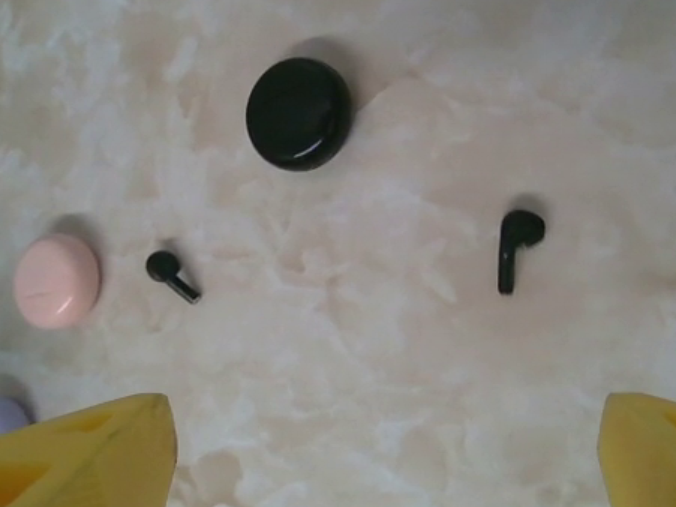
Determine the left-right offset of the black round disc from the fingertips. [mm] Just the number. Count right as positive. -36
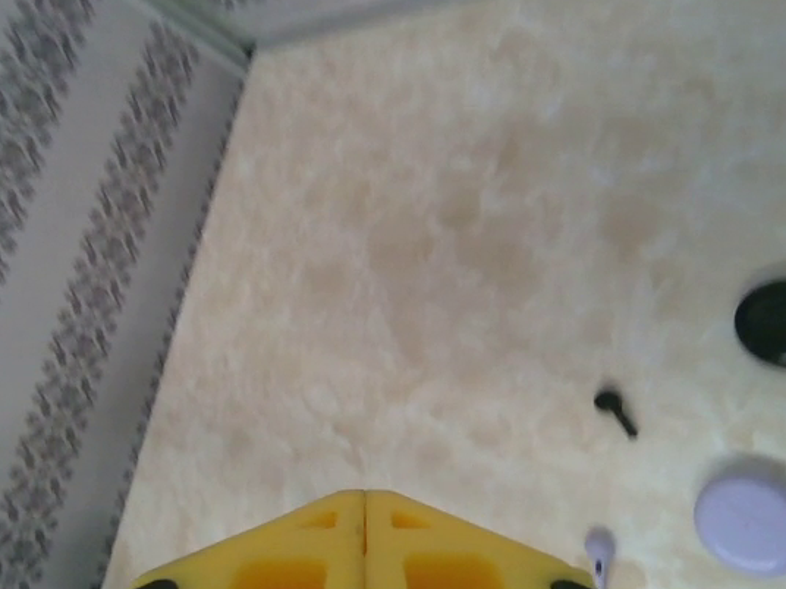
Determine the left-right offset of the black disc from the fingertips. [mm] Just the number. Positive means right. 219
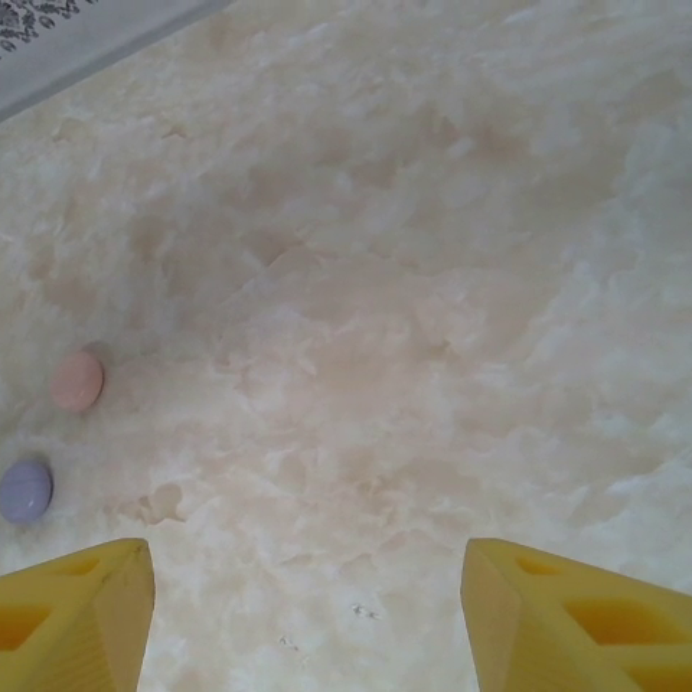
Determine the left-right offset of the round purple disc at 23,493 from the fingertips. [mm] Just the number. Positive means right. -219
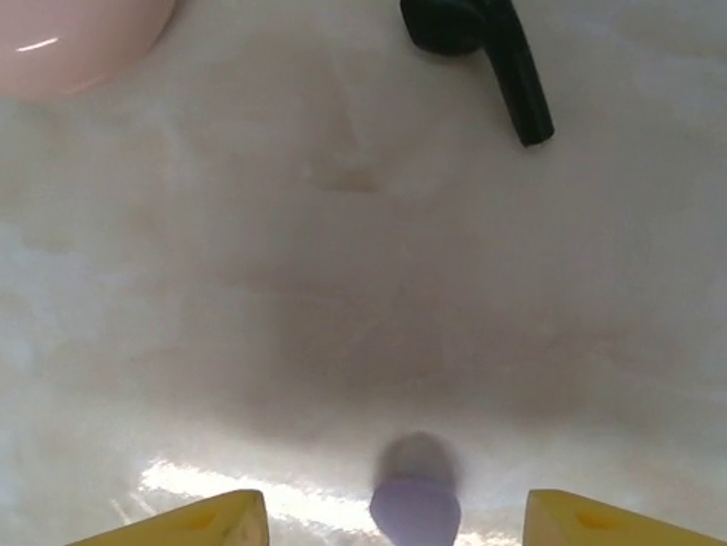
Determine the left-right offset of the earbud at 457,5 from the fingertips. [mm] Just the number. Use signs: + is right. 9
